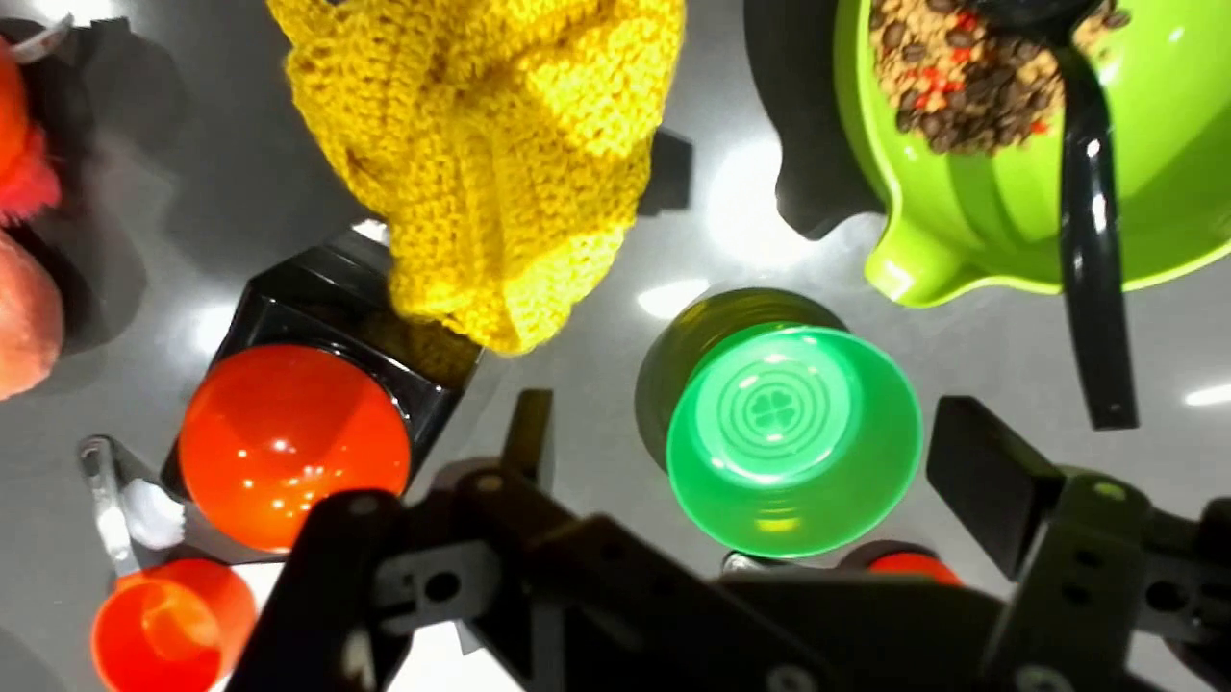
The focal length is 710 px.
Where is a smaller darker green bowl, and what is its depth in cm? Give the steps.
Pixel: (790, 520)
Endpoints: (787, 328), (801, 556)
Size in pixels = √((801 - 787)² + (556 - 328)²) = 228 px
Physical size ≈ 11.5 cm
Distance = focal length × physical size / size in pixels = 710 × 11.5 / 228 = 35.8 cm
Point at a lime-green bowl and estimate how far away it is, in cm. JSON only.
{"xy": [1005, 216], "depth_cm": 31.8}
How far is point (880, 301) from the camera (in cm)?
35.7
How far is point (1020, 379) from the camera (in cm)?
37.5
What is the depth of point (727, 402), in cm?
36.7
